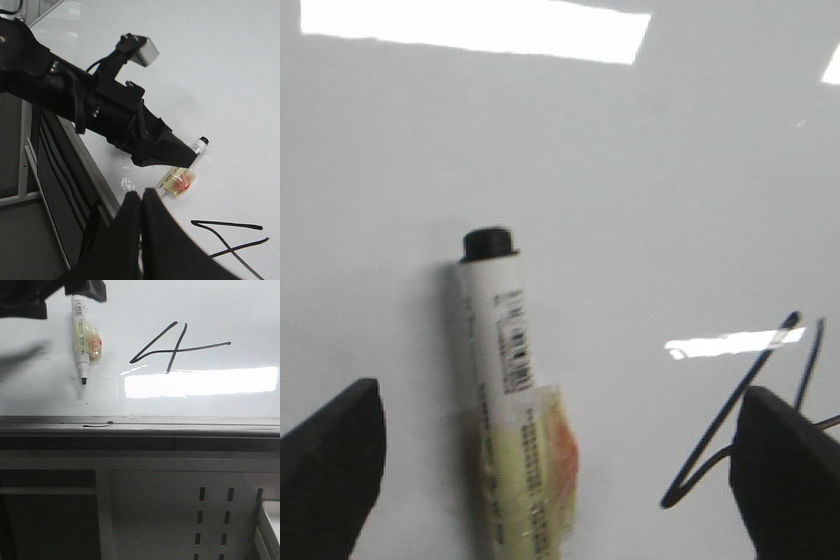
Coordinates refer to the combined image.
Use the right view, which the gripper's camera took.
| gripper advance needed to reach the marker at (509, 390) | 1.2 inches. |
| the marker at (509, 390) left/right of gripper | Left. |
